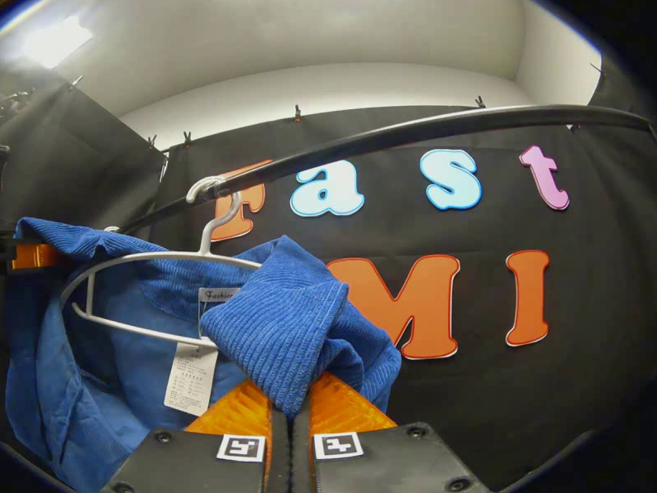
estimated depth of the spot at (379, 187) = 31.9 inches
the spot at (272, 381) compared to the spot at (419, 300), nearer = The spot at (272, 381)
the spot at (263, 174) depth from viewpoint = 8.9 inches
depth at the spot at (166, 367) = 7.5 inches
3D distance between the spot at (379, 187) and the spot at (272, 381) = 30.9 inches
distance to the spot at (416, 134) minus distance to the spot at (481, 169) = -23.1 inches
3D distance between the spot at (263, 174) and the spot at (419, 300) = 22.8 inches
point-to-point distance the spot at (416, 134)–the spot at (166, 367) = 12.2 inches
